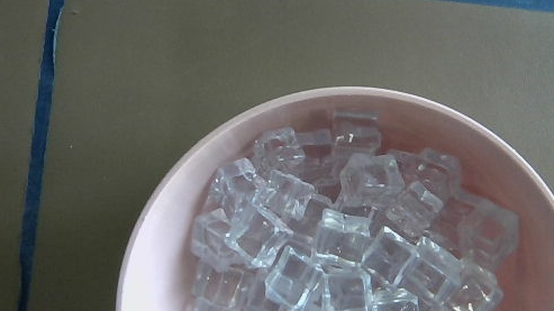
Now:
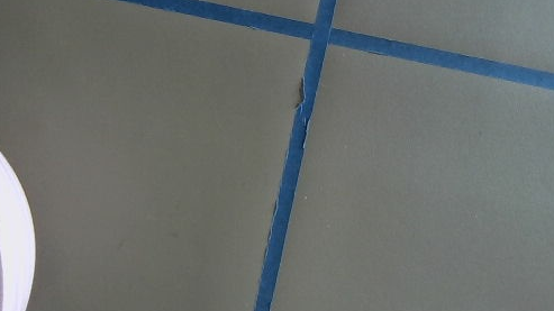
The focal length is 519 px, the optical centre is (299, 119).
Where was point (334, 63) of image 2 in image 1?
out of view
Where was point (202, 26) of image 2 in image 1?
out of view
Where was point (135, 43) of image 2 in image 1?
[540, 50]
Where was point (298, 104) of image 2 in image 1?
out of view
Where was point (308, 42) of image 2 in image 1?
out of view
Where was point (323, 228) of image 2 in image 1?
out of view
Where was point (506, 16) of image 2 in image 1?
out of view
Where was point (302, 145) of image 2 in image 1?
out of view
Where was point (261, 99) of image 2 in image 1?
out of view
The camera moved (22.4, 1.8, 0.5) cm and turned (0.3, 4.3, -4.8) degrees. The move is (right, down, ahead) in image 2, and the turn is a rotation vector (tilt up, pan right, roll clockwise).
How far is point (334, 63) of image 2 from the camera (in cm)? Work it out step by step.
In image 1: out of view, so can't triangulate
Estimated depth ≈ 32.0 cm
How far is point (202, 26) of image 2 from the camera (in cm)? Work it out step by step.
In image 1: out of view, so can't triangulate
Estimated depth ≈ 31.8 cm
